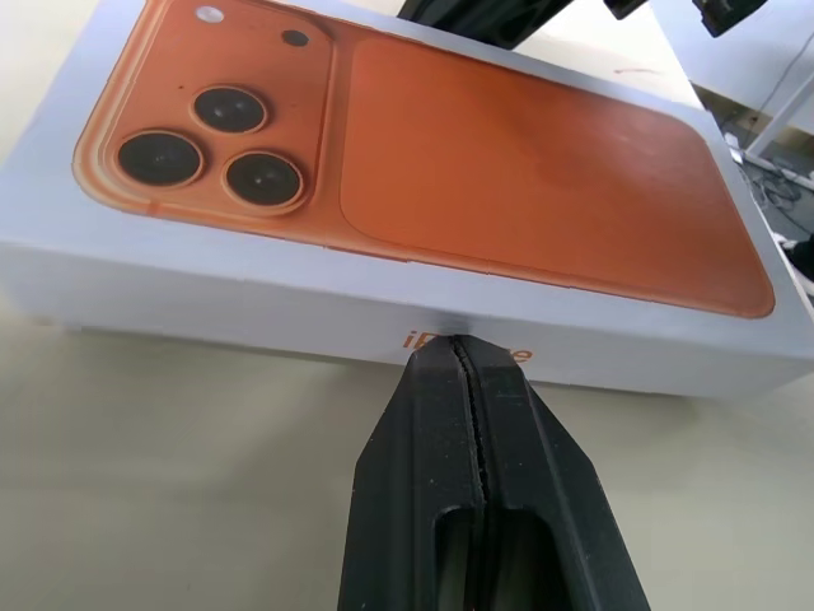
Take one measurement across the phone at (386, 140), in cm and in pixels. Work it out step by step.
Actual size ≈ 14.7 cm
Edge pixels: (104, 90), (731, 201)
Size in the image = sqrt((731 - 104)^2 + (201 - 90)^2) = 637 px
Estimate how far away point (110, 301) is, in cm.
8.5
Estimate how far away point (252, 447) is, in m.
0.100
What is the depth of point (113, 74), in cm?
9.3
